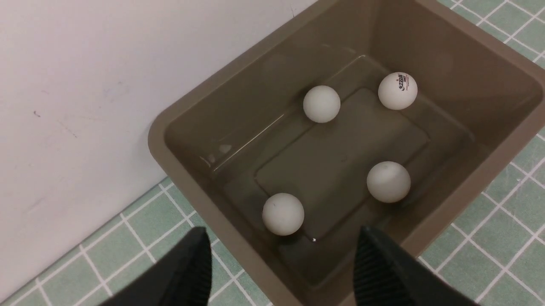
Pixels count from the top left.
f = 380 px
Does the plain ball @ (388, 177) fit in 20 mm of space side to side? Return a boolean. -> false
